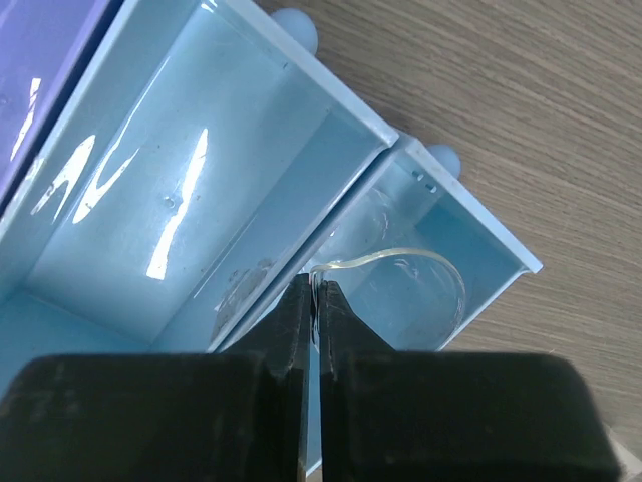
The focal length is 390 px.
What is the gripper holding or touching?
It is holding a clear, see-through object with a curved rim by its edge.
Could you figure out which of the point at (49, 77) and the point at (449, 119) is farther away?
point at (449, 119)
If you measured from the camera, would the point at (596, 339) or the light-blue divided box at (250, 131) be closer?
light-blue divided box at (250, 131)
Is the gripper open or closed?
The gripper is closed, with its two black fingers almost together.
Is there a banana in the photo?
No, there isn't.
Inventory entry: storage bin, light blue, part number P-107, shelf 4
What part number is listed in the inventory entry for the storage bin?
P-107
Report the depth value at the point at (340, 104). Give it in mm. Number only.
105
